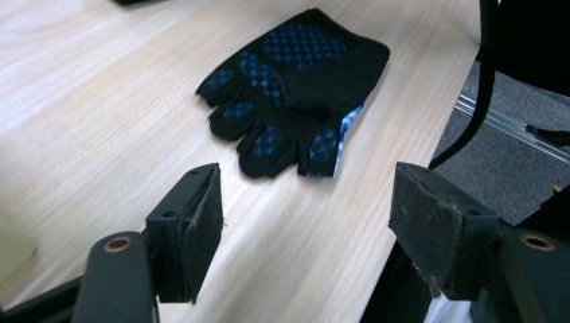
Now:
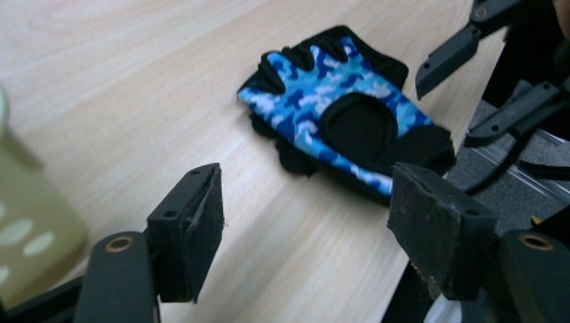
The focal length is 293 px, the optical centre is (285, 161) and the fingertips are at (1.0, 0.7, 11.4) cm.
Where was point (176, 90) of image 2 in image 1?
[134, 92]
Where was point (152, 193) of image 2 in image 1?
[108, 202]
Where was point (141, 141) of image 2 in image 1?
[96, 150]
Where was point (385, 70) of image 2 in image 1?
[361, 53]
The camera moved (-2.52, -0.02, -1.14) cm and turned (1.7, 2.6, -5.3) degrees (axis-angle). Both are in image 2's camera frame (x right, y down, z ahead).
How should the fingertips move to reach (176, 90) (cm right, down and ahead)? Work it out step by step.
In image 1: (134, 92)
Lens distortion: small
Corrected for the turn = (134, 92) rotated by (-1.7, -2.6, 5.3) degrees = (125, 85)
Shift in x = 125 - 176 = -51 px
Pixels from centre = 125 - 285 = -160 px
Depth = (focal length × move right - pixels from centre × move ahead) / shift = (293 × (-2.52) - (-160) × (-1.14)) / (-51) = (-738.36 - 182.4) / (-51) = -920.76 / (-51) = 18.1 cm
Right of the camera = (x - centre x) × depth / focal length = (176 - 285) × 18.1 / 293 = -6.7 cm
Down from the camera = (y - centre y) × depth / focal length = (90 - 161) × 18.1 / 293 = -4.4 cm
From the fingertips = (right, down, depth) - fingertips = (-6.7, -4.4, 18.1) - (1.0, 0.7, 11.4) = (-7.7, -5.1, 6.7) cm
Is that point where the fingertips would close? no
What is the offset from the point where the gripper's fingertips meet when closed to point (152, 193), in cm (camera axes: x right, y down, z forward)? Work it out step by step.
In image 1: (108, 202)
Lens distortion: small
Corrected for the turn = (108, 202) rotated by (-1.7, -2.6, 5.3) degrees = (85, 194)
Shift in x = 85 - 152 = -67 px
Pixels from centre = 85 - 285 = -200 px
Depth = (focal length × move right - pixels from centre × move ahead) / shift = (293 × (-2.52) - (-200) × (-1.14)) / (-67) = (-738.36 - 228) / (-67) = -966.36 / (-67) = 14.4 cm
Right of the camera = (x - centre x) × depth / focal length = (152 - 285) × 14.4 / 293 = -6.5 cm
Down from the camera = (y - centre y) × depth / focal length = (193 - 161) × 14.4 / 293 = 1.6 cm
From the fingertips = (right, down, depth) - fingertips = (-6.5, 1.6, 14.4) - (1.0, 0.7, 11.4) = (-7.5, 0.9, 3.0) cm
Is that point where the fingertips would close? no
